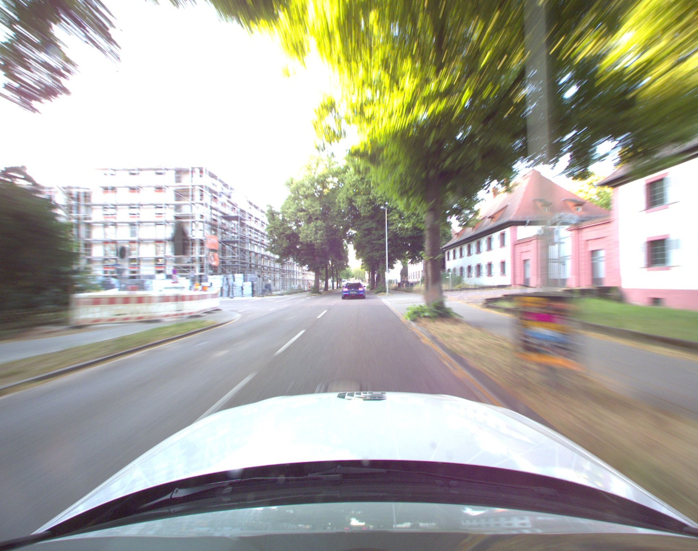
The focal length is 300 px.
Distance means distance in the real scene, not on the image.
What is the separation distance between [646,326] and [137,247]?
139ft

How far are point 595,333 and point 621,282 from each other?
13.6m

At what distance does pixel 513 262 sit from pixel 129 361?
30.6 meters

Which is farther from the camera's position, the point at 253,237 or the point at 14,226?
the point at 253,237

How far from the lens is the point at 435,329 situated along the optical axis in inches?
312

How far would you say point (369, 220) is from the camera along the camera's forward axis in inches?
1308

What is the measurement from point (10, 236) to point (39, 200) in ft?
10.6

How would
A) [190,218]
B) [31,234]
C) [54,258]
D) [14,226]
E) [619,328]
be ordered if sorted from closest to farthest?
[619,328]
[14,226]
[31,234]
[54,258]
[190,218]

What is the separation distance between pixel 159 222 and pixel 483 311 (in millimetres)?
36384

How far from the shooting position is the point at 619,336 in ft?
21.8

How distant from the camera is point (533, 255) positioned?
2535 cm

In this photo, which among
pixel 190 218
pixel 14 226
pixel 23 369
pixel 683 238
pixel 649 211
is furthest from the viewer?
pixel 190 218

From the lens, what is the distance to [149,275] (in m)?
29.7

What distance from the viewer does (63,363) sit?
562 cm

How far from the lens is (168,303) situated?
12.1m

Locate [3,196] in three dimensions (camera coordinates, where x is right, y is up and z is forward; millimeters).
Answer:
(-9685, 2180, 8709)

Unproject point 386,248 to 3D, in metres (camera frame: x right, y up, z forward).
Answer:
(4.21, 2.97, 33.21)

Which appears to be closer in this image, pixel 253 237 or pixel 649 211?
pixel 649 211

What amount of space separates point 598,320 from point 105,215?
45.5 metres

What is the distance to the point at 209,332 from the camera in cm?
947

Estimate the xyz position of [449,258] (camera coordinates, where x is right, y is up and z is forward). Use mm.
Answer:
(16852, 2816, 49156)

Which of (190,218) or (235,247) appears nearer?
(190,218)

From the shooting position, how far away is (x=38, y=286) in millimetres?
12351
